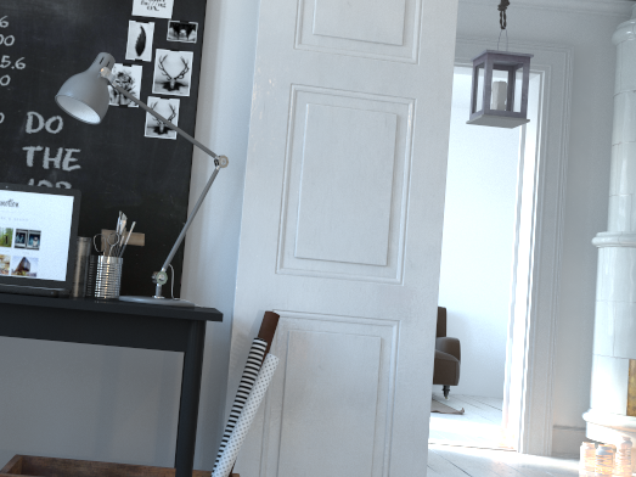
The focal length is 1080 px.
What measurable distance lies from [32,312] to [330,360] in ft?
3.46

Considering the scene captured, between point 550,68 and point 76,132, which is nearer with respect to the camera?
point 76,132

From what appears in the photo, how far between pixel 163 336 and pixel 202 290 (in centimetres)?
74

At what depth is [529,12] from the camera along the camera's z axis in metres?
6.86

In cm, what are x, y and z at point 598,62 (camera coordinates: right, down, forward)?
(174, -110, 691)

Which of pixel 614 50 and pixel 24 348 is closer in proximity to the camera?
pixel 24 348

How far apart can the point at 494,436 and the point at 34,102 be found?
4.27 metres

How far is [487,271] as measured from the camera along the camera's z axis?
35.6 ft

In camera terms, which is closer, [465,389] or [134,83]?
[134,83]

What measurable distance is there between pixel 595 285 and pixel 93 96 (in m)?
4.56

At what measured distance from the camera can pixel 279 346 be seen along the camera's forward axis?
11.1 feet

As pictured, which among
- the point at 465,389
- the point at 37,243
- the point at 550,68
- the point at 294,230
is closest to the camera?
the point at 37,243

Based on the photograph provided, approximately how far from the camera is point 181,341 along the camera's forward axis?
2785 millimetres

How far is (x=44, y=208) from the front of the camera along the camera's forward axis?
3.09 meters

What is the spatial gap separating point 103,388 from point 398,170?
1183 millimetres

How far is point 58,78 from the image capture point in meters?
3.43

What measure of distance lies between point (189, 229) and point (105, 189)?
306mm

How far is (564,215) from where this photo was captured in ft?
22.4

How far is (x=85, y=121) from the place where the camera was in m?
3.08

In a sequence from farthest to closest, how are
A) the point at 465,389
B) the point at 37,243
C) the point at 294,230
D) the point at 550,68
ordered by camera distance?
the point at 465,389
the point at 550,68
the point at 294,230
the point at 37,243

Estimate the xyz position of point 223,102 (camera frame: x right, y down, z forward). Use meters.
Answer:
(-0.31, -0.45, 3.55)

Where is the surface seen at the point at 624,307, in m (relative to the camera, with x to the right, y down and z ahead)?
(1.72, 0.38, 6.35)

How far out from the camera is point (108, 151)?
11.3ft
